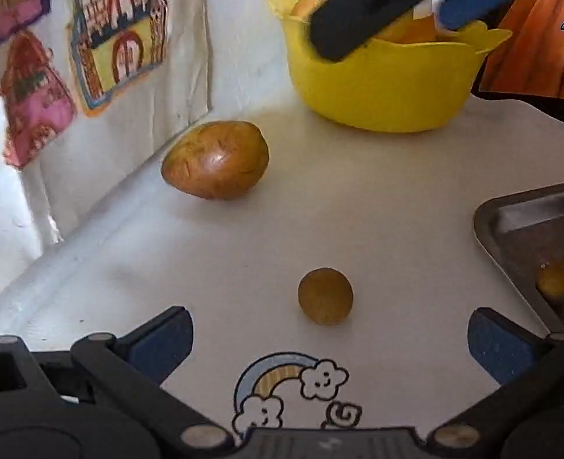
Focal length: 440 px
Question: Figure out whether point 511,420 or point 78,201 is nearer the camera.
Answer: Looks like point 511,420.

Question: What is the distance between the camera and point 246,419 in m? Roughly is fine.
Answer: 0.17 meters, roughly.

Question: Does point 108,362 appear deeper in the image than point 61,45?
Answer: No

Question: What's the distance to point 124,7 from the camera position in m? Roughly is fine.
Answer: 0.20 meters.

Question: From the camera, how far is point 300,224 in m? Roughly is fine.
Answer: 0.27 meters.

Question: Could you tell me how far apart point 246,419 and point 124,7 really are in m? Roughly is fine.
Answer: Best guess: 0.21 meters.

